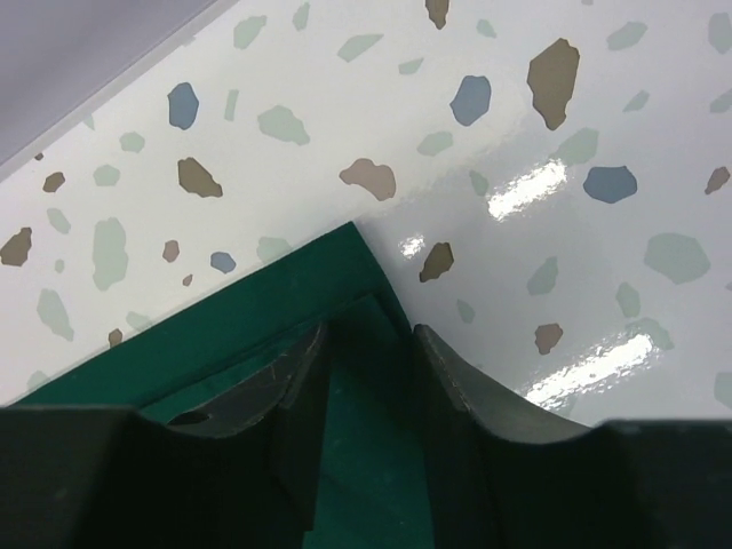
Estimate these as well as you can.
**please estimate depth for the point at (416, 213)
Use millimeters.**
153 mm.

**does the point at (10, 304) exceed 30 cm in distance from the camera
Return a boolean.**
False

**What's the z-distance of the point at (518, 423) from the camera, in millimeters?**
40 mm.

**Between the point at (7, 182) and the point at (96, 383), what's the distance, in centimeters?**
8.6 cm.

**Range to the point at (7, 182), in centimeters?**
17.4 cm.

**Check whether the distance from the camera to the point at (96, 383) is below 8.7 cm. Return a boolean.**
False

